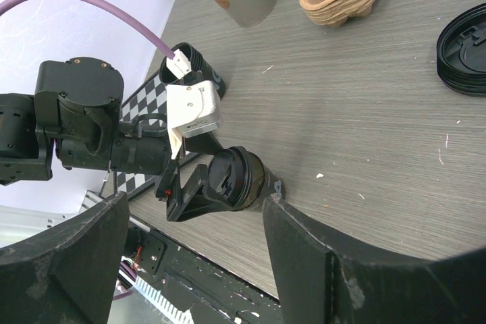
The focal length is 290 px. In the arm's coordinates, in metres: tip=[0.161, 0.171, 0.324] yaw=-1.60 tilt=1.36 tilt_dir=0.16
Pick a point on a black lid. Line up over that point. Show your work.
Black lid: at (464, 42)
Going straight down, the gripper lands at: (361, 256)
Offset right in the image ≈ 0.163 m
Offset up in the image ≈ 0.216 m
Image right, in the arm's axes = (cos(yaw), sin(yaw)) = (cos(-1.60), sin(-1.60)) = (-0.029, -1.000)
Image up, in the arm's axes = (-sin(yaw), cos(yaw)) = (1.000, -0.029)
Move = offset right * image right + offset up * image up = 0.163 * (-0.029, -1.000) + 0.216 * (1.000, -0.029) = (0.211, -0.169) m
Target = tip + move = (0.161, 0.171) + (0.211, -0.169) = (0.372, 0.002) m
Distance to move = sqrt(0.211^2 + (-0.169)^2) = 0.270 m
Lined up before the move (within 0.02 m)? 0.270 >= 0.02, so no
